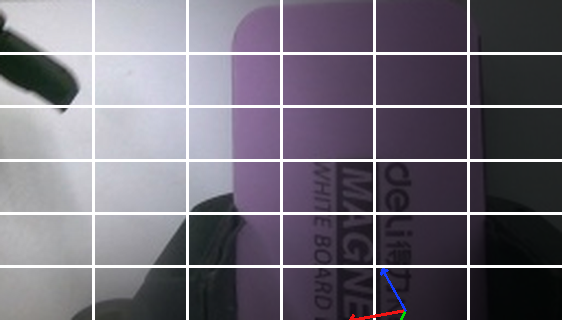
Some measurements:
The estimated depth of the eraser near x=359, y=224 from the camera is 3.2 inches.
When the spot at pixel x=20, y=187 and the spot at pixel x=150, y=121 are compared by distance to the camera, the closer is the spot at pixel x=20, y=187.
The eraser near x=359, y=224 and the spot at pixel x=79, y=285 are 8.3 inches apart.
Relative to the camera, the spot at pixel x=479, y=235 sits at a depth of 3.1 inches.
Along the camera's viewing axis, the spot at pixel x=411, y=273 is 3.1 inches out.
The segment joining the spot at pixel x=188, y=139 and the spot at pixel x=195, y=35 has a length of 4.2 inches.
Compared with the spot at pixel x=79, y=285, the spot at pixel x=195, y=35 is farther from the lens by 5.6 inches.
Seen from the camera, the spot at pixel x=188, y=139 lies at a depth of 12.7 inches.
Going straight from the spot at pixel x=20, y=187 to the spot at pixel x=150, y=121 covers 3.4 inches.
